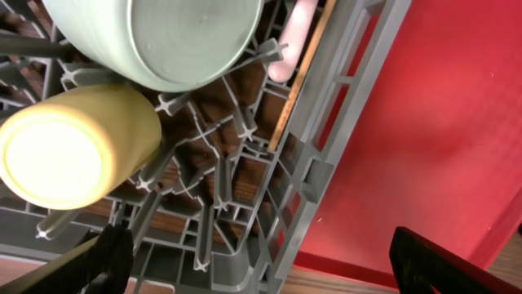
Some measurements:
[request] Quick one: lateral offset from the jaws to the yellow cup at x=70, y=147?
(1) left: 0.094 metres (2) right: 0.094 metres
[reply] 1
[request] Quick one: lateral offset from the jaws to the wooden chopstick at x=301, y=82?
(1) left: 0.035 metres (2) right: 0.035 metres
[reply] 2
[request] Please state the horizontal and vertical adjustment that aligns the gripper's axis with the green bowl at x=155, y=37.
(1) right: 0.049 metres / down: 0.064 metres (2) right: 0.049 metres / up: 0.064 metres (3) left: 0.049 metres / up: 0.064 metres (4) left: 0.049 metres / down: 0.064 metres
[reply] 3
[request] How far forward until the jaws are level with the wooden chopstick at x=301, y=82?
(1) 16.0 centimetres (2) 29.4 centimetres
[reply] 1
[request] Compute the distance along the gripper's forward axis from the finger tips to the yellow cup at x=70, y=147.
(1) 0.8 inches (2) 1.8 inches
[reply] 2
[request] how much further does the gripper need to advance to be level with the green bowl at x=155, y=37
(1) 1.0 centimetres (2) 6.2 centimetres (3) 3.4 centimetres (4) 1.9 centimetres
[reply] 2
